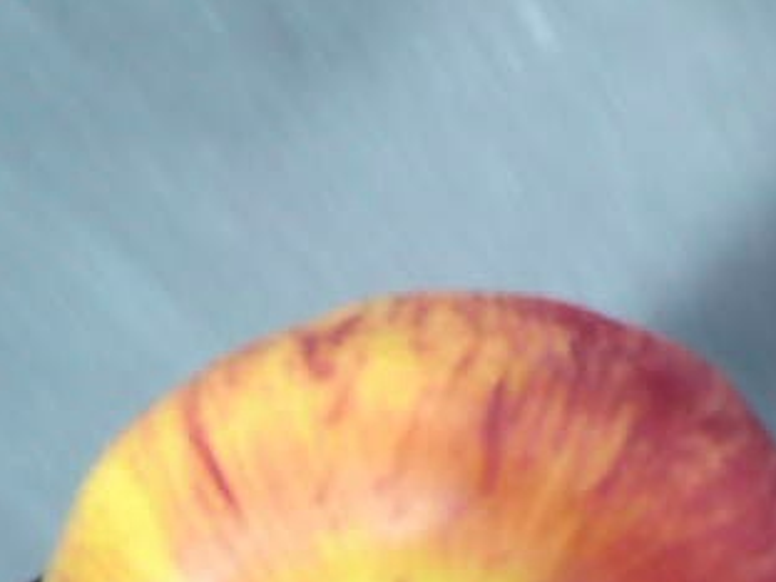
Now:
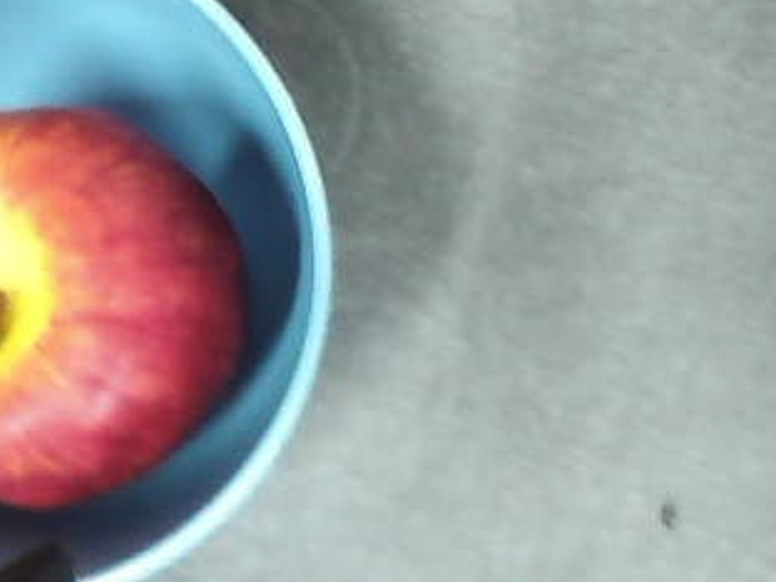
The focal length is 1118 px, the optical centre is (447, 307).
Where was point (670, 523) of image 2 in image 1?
out of view
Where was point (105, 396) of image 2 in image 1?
out of view
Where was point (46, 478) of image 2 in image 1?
out of view
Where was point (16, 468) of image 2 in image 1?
out of view
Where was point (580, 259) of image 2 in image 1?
out of view
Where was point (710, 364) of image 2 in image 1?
out of view
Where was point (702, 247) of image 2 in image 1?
out of view
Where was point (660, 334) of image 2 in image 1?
out of view
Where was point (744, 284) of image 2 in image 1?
out of view
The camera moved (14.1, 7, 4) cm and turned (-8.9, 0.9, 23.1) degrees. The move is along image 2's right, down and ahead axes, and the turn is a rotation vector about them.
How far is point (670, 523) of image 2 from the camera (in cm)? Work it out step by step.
Same point in image 1: out of view, so can't triangulate
Estimated depth ≈ 24.6 cm
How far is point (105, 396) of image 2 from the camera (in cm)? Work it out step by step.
Same point in image 1: out of view, so can't triangulate
Estimated depth ≈ 18.3 cm
